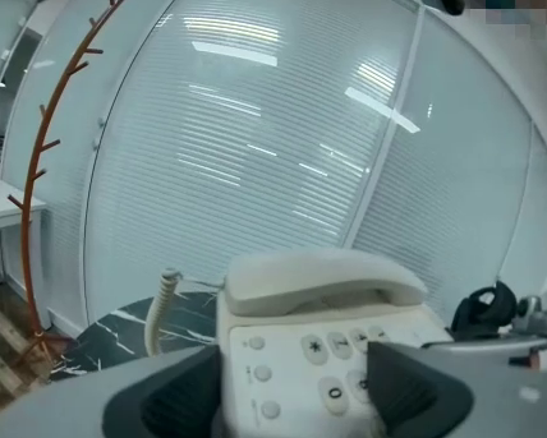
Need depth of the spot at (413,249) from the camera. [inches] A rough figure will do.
28 inches
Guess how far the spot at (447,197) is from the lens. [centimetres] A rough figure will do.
69 centimetres
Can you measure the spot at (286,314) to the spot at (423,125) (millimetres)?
955 millimetres
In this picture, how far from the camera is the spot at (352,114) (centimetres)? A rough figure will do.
67 centimetres
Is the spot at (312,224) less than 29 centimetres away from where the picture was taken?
no
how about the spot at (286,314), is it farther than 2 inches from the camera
yes
